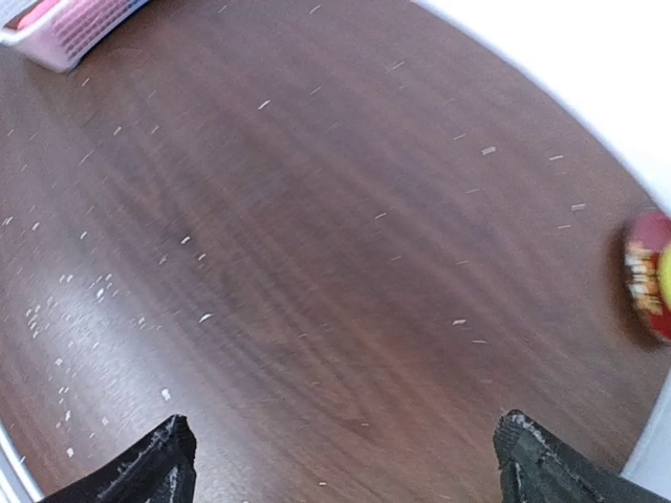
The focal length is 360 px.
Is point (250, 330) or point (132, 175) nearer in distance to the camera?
point (250, 330)

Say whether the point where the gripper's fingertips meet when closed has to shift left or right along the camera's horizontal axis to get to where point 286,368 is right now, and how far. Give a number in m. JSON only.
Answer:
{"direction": "left", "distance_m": 0.041}

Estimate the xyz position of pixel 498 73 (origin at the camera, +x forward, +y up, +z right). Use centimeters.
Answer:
(36.7, 21.3, 19.2)

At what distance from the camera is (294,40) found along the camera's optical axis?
0.361 meters

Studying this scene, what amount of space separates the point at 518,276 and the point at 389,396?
5.92 inches

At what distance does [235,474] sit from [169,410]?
0.069 meters

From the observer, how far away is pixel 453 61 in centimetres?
36.6

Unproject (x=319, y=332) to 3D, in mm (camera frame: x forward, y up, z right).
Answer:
(258, -62, -16)

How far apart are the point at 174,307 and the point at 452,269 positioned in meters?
0.225

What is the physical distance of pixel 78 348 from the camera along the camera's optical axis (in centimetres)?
23.7

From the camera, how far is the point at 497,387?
250mm

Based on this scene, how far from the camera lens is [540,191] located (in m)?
0.313

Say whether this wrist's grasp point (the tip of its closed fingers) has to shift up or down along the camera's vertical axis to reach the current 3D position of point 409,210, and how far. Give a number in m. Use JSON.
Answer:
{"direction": "up", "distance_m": 0.088}

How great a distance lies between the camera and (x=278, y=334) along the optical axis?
0.838 feet

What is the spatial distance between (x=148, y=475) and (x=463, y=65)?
448 millimetres

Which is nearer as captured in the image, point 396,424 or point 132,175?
point 396,424

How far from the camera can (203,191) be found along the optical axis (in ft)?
0.952

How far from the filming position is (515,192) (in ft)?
1.018

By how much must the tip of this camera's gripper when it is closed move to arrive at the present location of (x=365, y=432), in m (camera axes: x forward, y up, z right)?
(0.143, -0.079, 0.016)

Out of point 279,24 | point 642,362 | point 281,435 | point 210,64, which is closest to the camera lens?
point 281,435

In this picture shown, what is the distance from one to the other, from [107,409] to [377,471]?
0.218 metres

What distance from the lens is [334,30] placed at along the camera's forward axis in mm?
371

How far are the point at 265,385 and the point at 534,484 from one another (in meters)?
0.204

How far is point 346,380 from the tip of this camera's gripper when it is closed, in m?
0.161

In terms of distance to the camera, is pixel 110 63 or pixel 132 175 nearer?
pixel 132 175

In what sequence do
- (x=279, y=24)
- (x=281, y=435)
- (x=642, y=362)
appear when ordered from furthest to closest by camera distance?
(x=279, y=24) → (x=642, y=362) → (x=281, y=435)

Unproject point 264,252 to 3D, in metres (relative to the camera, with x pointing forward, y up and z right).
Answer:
(0.276, -0.002, -0.060)
